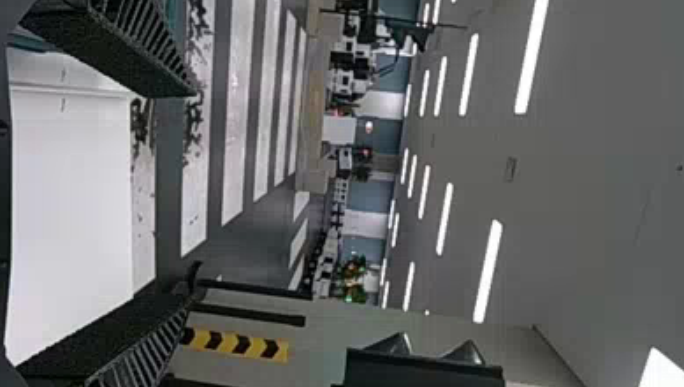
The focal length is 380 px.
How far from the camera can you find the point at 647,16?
231.3cm

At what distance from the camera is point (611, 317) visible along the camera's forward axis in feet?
7.46

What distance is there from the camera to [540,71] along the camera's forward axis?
365.9 centimetres

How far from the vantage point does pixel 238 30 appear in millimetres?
3079

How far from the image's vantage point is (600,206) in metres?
2.50

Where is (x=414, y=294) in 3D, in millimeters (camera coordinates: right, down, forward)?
(1531, 2164, 8186)

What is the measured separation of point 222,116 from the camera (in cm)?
299.1

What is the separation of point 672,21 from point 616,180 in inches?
35.39

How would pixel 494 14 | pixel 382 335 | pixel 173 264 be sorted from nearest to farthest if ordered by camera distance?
1. pixel 173 264
2. pixel 382 335
3. pixel 494 14

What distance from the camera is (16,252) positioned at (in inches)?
16.83

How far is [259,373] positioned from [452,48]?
23.565ft

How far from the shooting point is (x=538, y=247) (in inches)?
127.61

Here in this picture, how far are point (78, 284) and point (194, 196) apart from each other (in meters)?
2.20

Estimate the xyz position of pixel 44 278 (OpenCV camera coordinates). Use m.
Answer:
(-0.380, 0.109, 0.471)

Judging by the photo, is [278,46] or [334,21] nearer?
[278,46]

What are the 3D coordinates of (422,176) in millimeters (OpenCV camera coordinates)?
(1937, -404, 9266)

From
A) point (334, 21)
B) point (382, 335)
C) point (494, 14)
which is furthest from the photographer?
point (334, 21)

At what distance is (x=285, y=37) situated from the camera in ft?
15.47

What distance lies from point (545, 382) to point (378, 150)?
39.345 feet

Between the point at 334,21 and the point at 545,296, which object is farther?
the point at 334,21

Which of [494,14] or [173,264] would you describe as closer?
[173,264]

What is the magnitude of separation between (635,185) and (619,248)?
379mm

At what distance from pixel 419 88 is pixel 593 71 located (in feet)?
29.61
